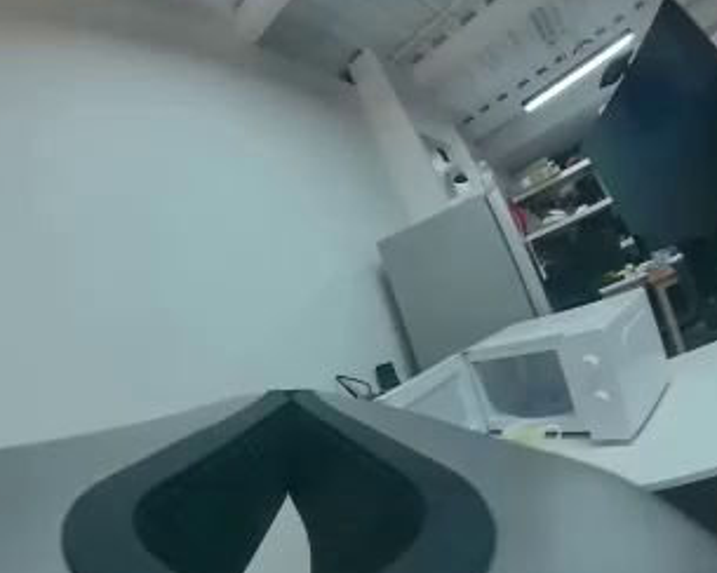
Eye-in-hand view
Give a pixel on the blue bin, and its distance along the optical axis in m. Not in this picture.
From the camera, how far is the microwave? 0.74 metres.
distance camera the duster Not in view.
